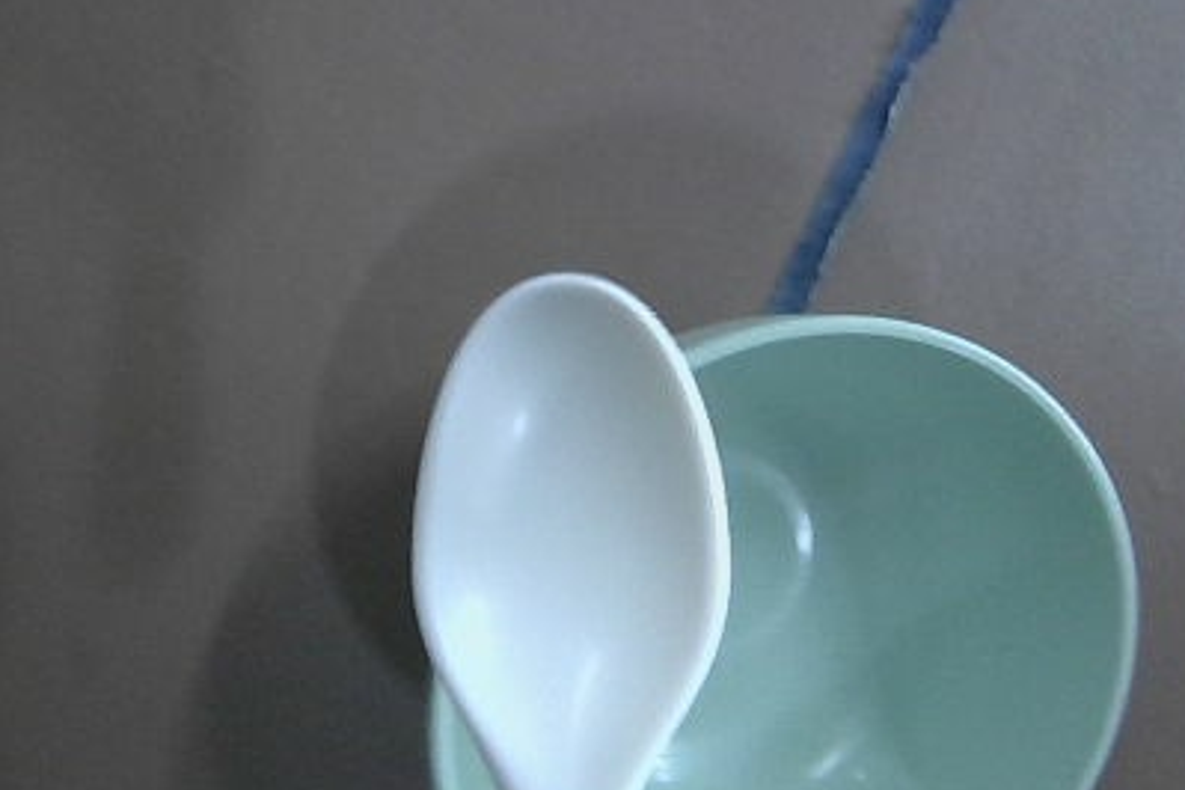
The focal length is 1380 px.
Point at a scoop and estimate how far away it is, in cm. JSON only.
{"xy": [568, 559], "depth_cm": 15.7}
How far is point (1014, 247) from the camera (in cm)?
30.6
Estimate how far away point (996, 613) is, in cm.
27.6
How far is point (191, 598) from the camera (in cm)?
27.9
